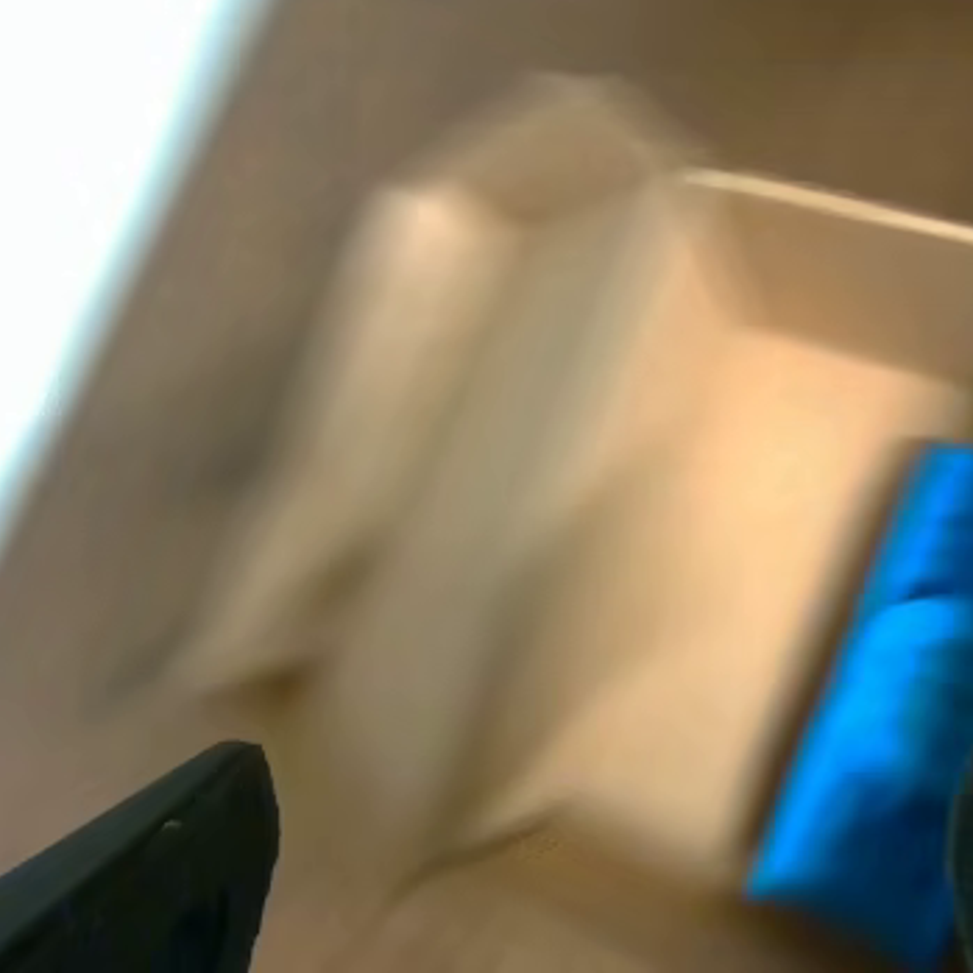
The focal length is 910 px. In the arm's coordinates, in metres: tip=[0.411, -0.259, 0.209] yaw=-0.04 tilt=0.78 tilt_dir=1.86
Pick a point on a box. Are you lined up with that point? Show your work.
Box: pixel (748, 330)
Spot straight below the gripper: (798, 748)
Offset right in the image ≈ -0.011 m
Offset up in the image ≈ 0.146 m
Image right, in the arm's axes = (cos(yaw), sin(yaw)) = (cos(-0.04), sin(-0.04)) = (0.999, -0.040)
Image up, in the arm's axes = (-sin(yaw), cos(yaw)) = (0.040, 0.999)
Move = offset right × image right + offset up × image up = -0.011 × (0.999, -0.040) + 0.146 × (0.040, 0.999) = (-0.005, 0.146) m
Goal = tip + move = (0.411, -0.259) + (-0.005, 0.146) = (0.406, -0.113) m
Length of the move = √((-0.005)² + 0.146²) = 0.146 m
Lined up (within 0.02 m)? 0.146 ≥ 0.02, so no
